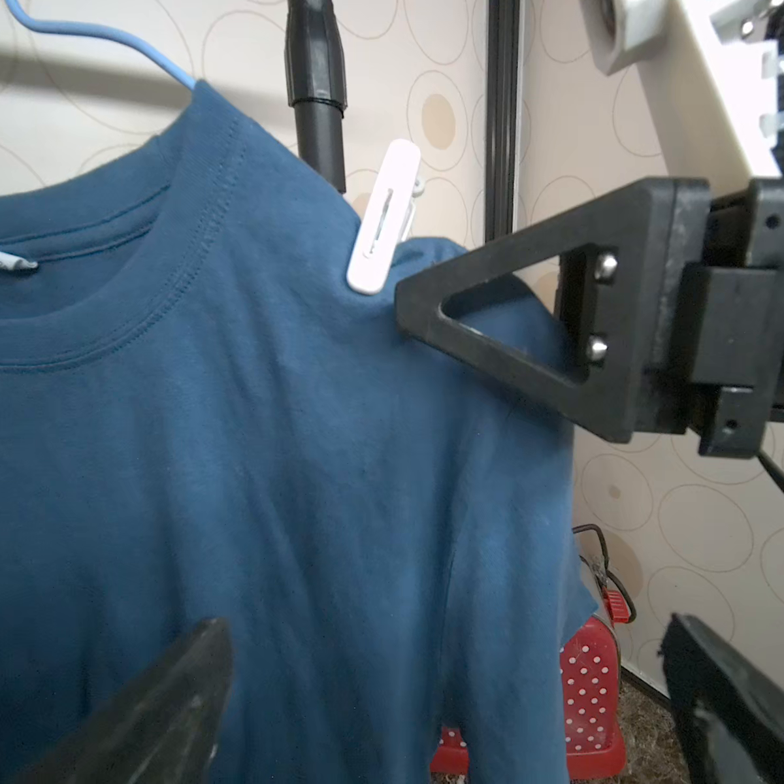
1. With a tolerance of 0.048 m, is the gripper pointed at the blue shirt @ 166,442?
no
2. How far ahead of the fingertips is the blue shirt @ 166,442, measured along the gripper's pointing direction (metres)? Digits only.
0.090
